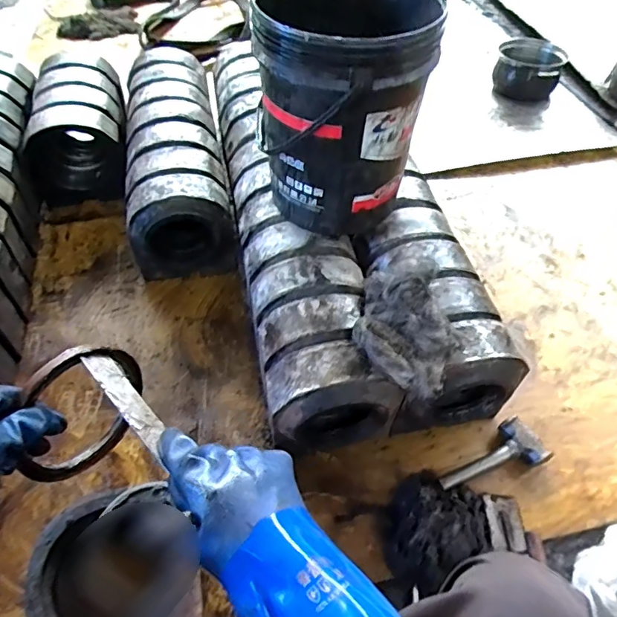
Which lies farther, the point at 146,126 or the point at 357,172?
the point at 146,126

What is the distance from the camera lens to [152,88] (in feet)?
4.510

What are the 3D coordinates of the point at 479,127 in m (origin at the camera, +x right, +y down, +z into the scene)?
(0.569, -0.604, 1.654)

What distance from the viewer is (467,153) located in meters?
1.564

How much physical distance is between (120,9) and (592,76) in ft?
6.596

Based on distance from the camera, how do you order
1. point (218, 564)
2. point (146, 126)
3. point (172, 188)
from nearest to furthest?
point (218, 564) < point (172, 188) < point (146, 126)

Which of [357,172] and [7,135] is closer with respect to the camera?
[357,172]

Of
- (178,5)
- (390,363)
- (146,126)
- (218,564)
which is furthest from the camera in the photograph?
(178,5)

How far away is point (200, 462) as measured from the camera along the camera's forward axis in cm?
39.9

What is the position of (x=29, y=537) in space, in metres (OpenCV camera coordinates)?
(-0.481, 0.394, 0.854)

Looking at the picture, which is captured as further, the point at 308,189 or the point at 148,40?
the point at 148,40

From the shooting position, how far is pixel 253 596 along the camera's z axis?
35.7 cm

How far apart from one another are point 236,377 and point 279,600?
70.8 cm

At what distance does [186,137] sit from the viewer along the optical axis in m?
1.153

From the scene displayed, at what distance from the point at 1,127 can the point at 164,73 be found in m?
0.459

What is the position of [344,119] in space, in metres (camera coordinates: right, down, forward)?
(0.055, -0.287, 0.752)

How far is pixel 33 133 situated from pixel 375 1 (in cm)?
82.0

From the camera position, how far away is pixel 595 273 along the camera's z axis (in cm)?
130.5

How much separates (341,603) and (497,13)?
103.80 inches

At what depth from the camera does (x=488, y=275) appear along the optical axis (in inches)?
49.53

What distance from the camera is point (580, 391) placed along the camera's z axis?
41.97 inches

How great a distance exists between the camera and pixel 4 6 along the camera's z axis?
2.175 meters

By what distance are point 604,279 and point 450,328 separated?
749 millimetres
